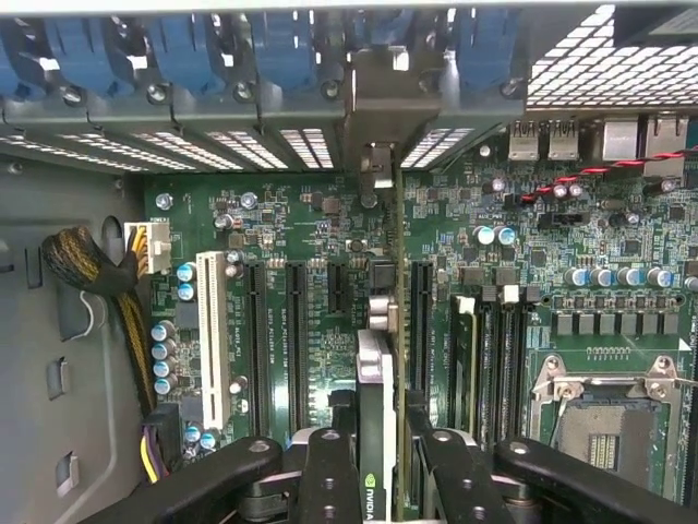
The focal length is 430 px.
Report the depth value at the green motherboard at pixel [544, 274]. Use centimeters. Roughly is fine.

around 21 centimeters

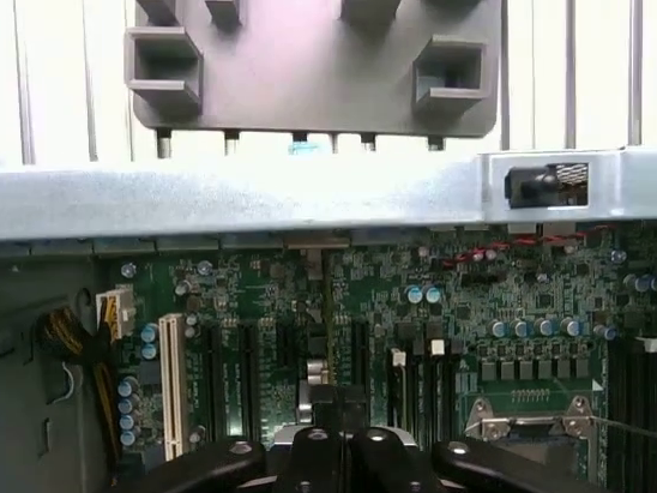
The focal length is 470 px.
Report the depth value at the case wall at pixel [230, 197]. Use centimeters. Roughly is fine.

around 11 centimeters

